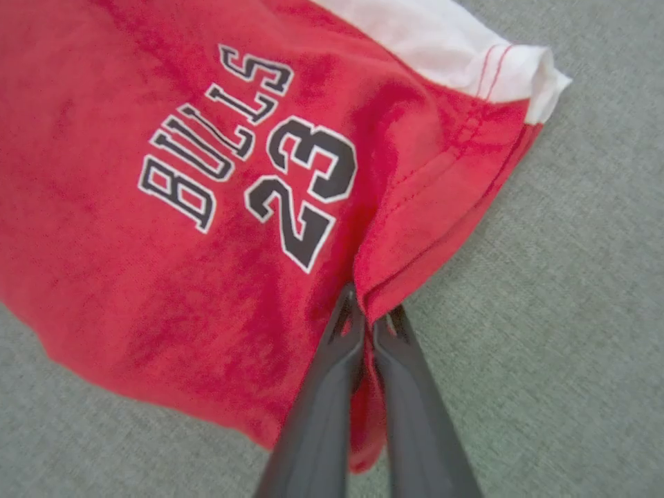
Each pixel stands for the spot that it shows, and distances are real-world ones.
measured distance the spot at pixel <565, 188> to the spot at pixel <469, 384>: 0.084 m.
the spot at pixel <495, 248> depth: 0.120 m.
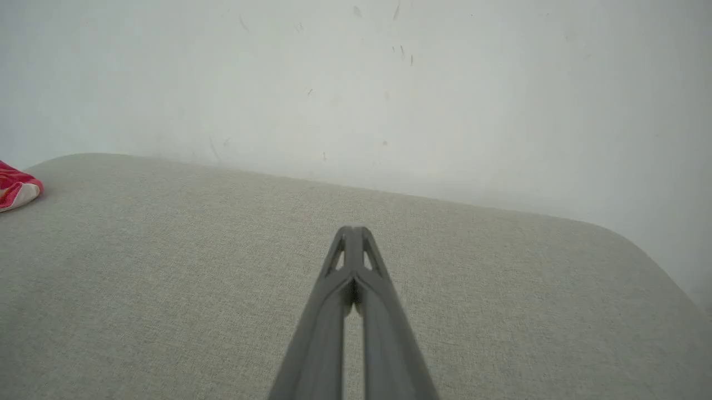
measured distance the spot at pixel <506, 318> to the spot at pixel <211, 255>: 0.308 m.
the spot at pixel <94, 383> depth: 0.197 m.
